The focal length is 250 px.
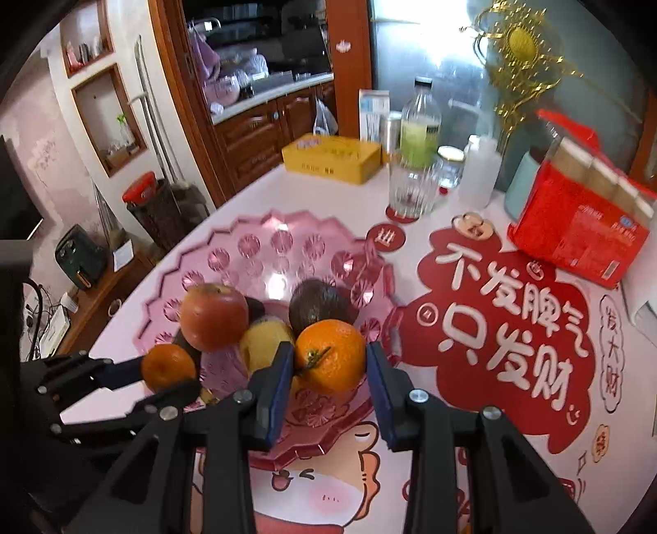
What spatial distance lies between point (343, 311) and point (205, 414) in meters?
0.162

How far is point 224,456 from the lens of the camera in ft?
0.170

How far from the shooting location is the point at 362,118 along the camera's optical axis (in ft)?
1.478

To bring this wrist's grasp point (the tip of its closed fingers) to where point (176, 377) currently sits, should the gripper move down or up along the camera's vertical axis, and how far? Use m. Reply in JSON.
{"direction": "down", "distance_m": 0.026}

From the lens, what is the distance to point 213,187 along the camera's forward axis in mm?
1078

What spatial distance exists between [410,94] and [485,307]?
17.57 inches

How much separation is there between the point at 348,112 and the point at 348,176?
211 mm

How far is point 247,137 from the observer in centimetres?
113.9

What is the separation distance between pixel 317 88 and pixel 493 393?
186.4 cm

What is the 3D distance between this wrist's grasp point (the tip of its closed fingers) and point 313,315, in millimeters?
87

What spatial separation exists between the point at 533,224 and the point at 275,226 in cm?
36.6

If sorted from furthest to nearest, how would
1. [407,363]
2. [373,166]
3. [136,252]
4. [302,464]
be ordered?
[136,252]
[373,166]
[407,363]
[302,464]

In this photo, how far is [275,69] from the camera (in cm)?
125.6

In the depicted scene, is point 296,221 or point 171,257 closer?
point 296,221

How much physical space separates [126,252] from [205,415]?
137.9 cm

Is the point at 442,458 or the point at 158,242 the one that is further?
the point at 158,242

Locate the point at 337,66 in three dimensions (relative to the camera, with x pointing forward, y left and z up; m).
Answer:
(0.400, -0.018, 0.477)

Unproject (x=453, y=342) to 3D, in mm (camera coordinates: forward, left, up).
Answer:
(250, -138, -66)

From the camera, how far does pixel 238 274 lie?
30.1 centimetres

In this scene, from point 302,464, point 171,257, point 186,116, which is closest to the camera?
point 302,464

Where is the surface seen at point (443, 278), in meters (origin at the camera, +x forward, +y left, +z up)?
(0.301, -0.147, 0.006)

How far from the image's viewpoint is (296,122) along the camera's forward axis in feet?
4.484

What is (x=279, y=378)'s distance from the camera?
9.2 centimetres

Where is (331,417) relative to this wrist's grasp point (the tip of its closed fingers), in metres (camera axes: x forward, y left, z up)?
(0.039, -0.001, -0.064)

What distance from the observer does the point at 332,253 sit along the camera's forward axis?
10.96 inches

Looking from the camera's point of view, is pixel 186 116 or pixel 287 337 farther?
pixel 186 116

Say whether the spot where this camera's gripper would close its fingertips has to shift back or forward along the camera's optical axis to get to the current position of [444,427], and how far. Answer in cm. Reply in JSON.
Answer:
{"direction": "back", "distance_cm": 6.9}
